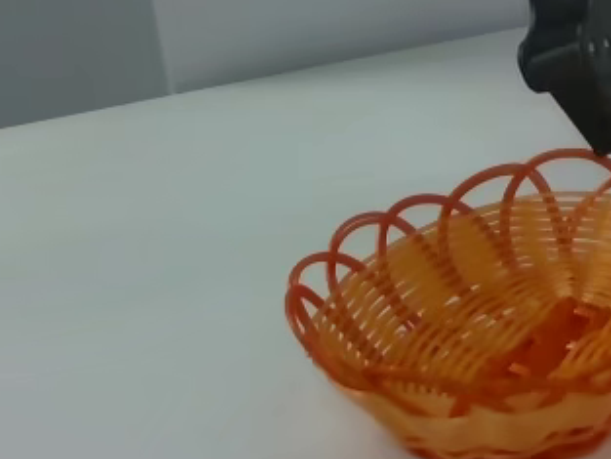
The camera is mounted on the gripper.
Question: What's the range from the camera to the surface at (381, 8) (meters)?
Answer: 0.831 meters.

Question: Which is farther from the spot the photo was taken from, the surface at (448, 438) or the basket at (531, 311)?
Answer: The basket at (531, 311).

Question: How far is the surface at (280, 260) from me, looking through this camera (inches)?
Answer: 20.4 inches.

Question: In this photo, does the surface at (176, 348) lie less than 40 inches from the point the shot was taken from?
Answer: Yes.

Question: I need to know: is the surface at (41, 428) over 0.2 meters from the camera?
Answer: Yes.

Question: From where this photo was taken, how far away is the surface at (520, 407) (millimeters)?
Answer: 323 millimeters.

